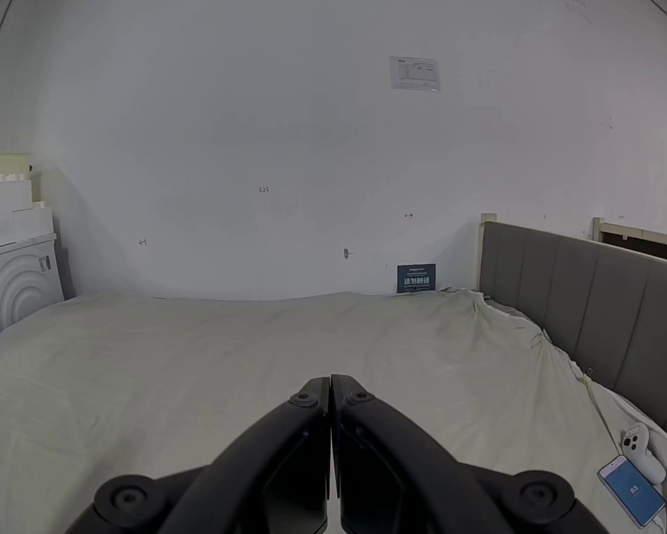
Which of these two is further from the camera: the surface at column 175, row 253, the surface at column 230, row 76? The surface at column 175, row 253.
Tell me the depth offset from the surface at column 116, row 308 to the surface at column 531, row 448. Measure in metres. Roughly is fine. -0.65 metres.
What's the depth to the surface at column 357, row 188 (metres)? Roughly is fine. 1.16 metres.
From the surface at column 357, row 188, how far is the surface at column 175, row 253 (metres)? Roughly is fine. 0.88 metres.
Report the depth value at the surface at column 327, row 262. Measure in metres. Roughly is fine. 1.23 metres.
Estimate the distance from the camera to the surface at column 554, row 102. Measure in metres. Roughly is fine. 1.04 metres.
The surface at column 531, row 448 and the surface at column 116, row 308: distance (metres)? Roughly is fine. 1.43 metres.
